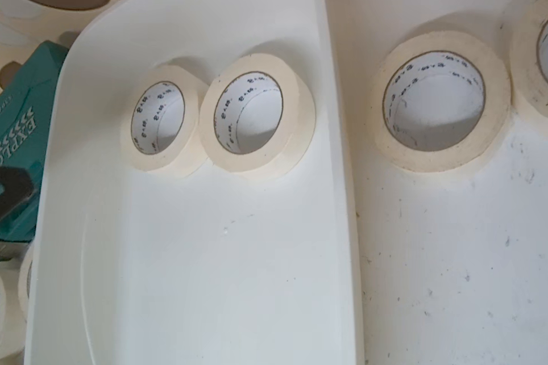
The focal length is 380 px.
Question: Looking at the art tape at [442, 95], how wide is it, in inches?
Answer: 4.2

